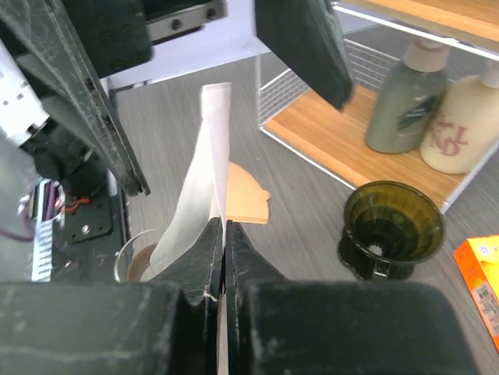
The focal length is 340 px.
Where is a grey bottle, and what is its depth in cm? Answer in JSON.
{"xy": [414, 87], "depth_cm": 41.1}
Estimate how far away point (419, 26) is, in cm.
29.6
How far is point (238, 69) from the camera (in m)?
0.692
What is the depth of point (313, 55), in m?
0.144
